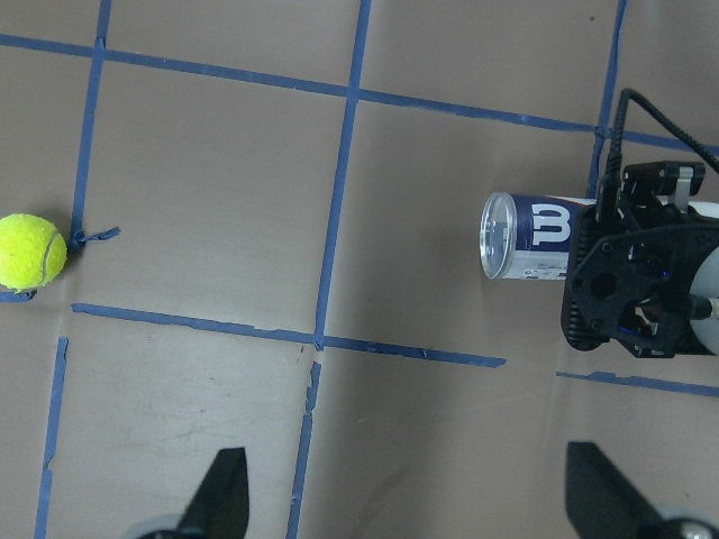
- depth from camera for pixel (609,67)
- 50.4cm.
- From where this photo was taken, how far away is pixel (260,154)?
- 49.5cm.
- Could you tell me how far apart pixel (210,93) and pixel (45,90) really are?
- 15.3cm.
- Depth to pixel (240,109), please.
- 49.2cm.
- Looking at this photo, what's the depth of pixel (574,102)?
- 50.4cm.
